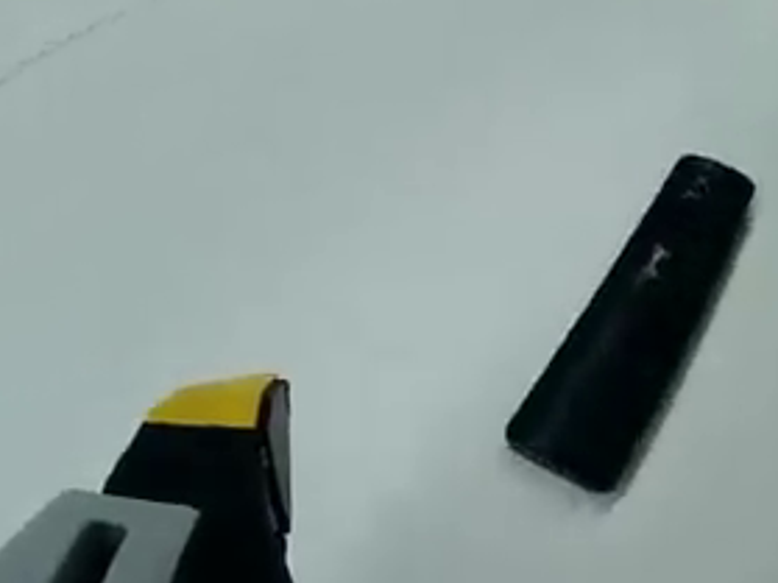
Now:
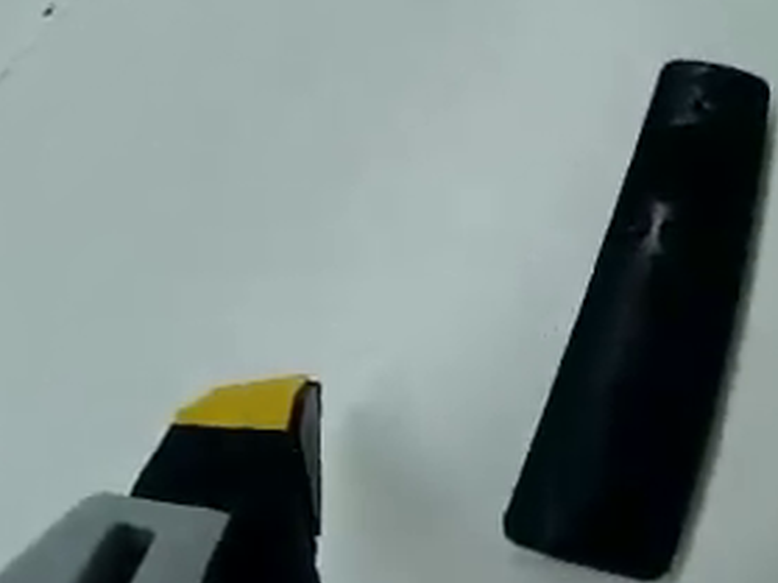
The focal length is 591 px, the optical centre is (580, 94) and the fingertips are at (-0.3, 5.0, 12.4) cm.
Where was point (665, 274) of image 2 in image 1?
[652, 296]
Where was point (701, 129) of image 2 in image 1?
[699, 205]
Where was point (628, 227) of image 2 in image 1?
[633, 258]
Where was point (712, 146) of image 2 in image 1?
[704, 218]
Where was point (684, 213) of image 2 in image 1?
[675, 257]
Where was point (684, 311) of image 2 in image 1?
[662, 320]
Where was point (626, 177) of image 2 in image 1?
[637, 225]
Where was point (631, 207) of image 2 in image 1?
[639, 245]
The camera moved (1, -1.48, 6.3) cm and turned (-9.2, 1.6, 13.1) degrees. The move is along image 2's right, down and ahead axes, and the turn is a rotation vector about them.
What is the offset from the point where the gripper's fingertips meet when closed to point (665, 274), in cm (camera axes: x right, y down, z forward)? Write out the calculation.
Same point in image 1: (652, 296)
Lens distortion: small
Without the rotation = (652, 296) rotated by (9.2, -1.6, -13.1) degrees = (665, 176)
Disparity in y = 176 - 274 = -98 px
Pixels from centre = 176 - 94 = 82 px
Depth = (focal length × move down - pixels from centre × move ahead) / disparity = (591 × (-1.48) - 82 × 6.3) / (-98) = (-874.68 - 516.6) / (-98) = -1391.28 / (-98) = 14.2 cm
Right of the camera ≈ 2.1 cm
Down from the camera ≈ 4.5 cm
From the fingertips = (right, down, depth) - fingertips = (2.1, 4.5, 14.2) - (-0.3, 5.0, 12.4) = (2.4, -0.5, 1.8) cm
Between the fingers? no
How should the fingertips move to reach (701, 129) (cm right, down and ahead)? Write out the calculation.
Same point in image 1: (699, 205)
Lens distortion: small
Without the rotation = (699, 205) rotated by (9.2, -1.6, -13.1) degrees = (691, 82)
Disparity in y = 82 - 129 = -47 px
Pixels from centre = 82 - 94 = -12 px
Depth = (focal length × move down - pixels from centre × move ahead) / disparity = (591 × (-1.48) - (-12) × 6.3) / (-47) = (-874.68 - (-75.6)) / (-47) = -799.08 / (-47) = 17.0 cm
Right of the camera = (x - centre x) × depth / focal length = (701 - 580) × 17.0 / 591 = 3.5 cm
Down from the camera = (y - centre y) × depth / focal length = (129 - 94) × 17.0 / 591 = 1.0 cm
From the fingertips = (right, down, depth) - fingertips = (3.5, 1.0, 17.0) - (-0.3, 5.0, 12.4) = (3.8, -4.0, 4.6) cm
Between the fingers? no
